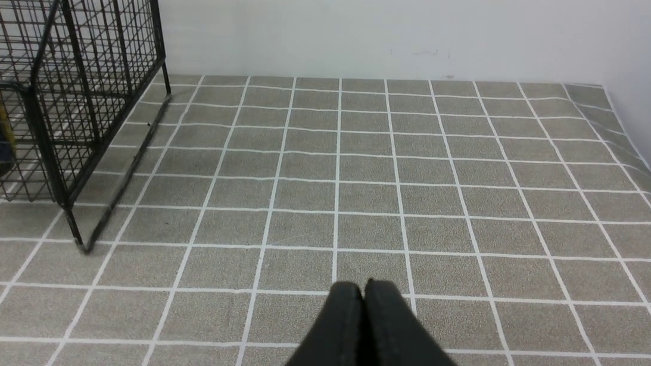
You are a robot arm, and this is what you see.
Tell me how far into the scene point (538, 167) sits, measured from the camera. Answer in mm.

470 mm

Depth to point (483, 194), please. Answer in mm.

435 mm

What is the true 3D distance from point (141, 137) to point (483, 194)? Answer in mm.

306 mm

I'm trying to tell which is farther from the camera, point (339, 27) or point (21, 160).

Point (339, 27)

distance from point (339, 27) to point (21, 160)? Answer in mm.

325 mm

